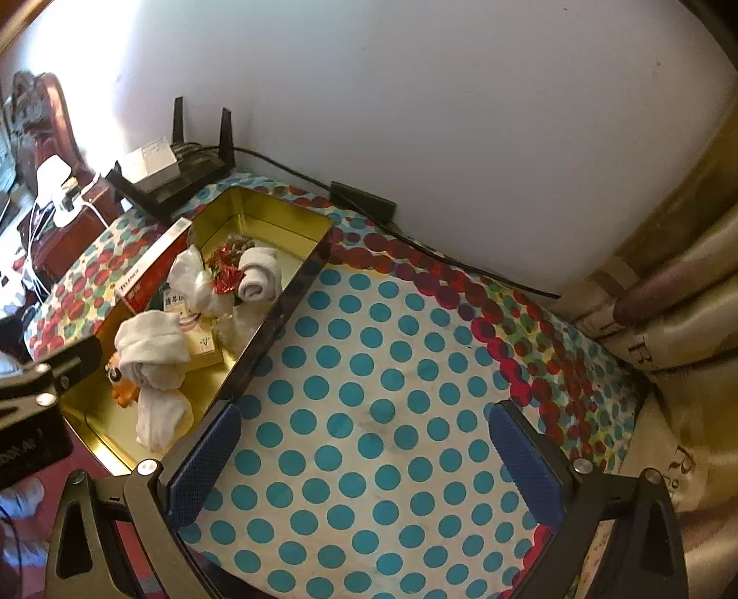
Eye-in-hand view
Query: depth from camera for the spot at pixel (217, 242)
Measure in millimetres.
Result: Roughly 337 mm from the viewpoint.
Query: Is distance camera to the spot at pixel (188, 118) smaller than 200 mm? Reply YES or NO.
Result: NO
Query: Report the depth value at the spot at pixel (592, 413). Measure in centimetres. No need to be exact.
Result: Approximately 30 cm.
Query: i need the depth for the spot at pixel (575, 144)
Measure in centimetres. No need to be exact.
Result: It's roughly 22 cm from the lens.
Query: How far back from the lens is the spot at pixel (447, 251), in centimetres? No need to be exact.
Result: Roughly 41 cm from the viewpoint.
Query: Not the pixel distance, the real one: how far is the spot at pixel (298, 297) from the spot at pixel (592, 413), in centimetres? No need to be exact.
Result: Roughly 41 cm in a straight line.
